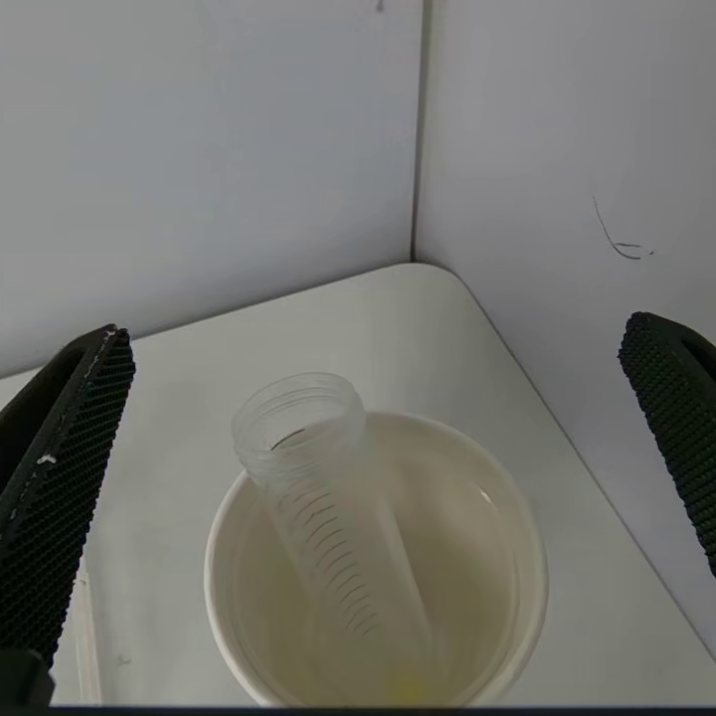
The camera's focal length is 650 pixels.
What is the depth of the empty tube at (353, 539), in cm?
16.7
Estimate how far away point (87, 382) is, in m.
0.106
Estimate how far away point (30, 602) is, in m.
0.083
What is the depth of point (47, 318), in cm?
30.5
